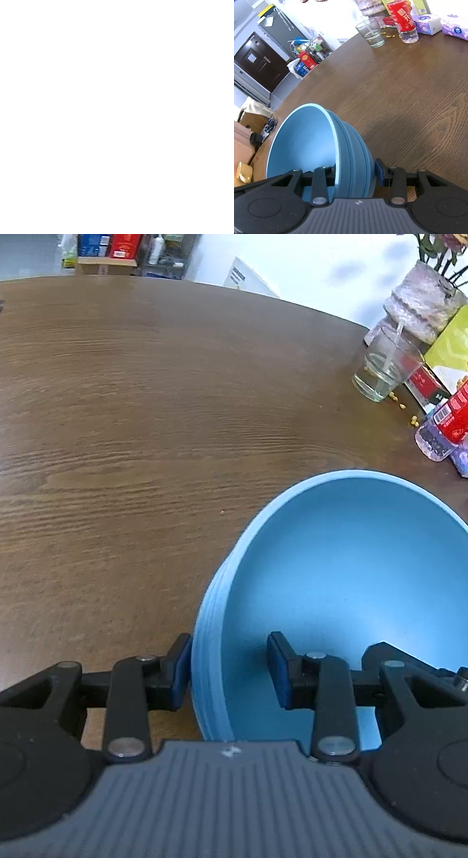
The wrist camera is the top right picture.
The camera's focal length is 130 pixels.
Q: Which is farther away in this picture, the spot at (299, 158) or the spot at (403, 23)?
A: The spot at (403, 23).
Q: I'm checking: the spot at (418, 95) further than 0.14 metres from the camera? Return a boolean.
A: True
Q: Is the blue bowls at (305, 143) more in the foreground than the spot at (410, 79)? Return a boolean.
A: True
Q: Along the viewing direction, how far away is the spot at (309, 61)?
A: About 1.766 metres.
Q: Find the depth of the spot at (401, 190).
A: About 0.059 metres.
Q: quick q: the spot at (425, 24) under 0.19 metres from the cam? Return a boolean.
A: False
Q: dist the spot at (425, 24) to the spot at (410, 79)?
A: About 0.249 metres.
